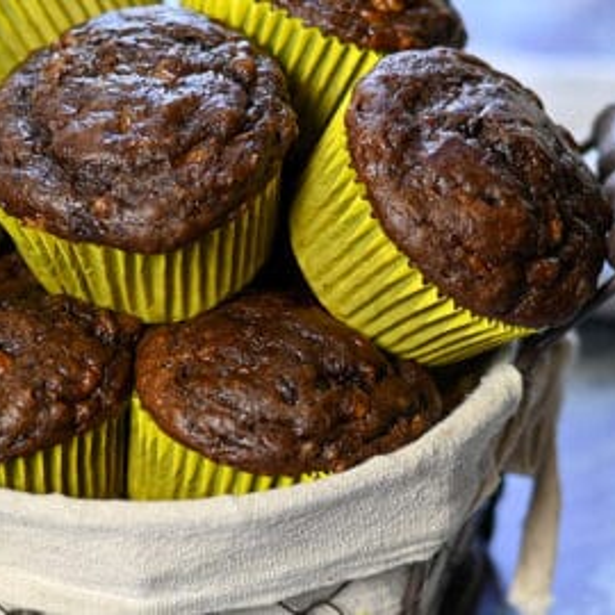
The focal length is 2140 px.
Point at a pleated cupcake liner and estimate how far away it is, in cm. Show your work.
Location: (156, 272)
Opposite edges: (28, 267), (267, 256)
Size in pixels = √((267 - 28)² + (267 - 256)²) = 239 px
Actual size ≈ 5.3 cm
Distance from the camera = focal length × actual size / size in pixels = 2140 × 5.3 / 239 = 47.5 cm
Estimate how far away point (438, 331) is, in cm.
47.2
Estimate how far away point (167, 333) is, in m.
0.477
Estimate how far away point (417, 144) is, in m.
0.461
